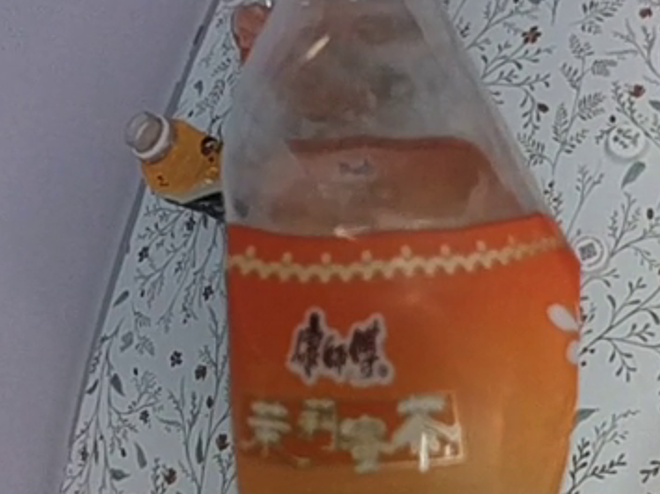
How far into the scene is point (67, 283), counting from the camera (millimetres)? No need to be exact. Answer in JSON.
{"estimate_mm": 693}
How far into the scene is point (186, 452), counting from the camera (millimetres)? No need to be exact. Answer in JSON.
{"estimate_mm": 571}
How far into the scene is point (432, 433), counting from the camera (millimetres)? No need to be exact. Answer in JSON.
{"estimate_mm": 57}
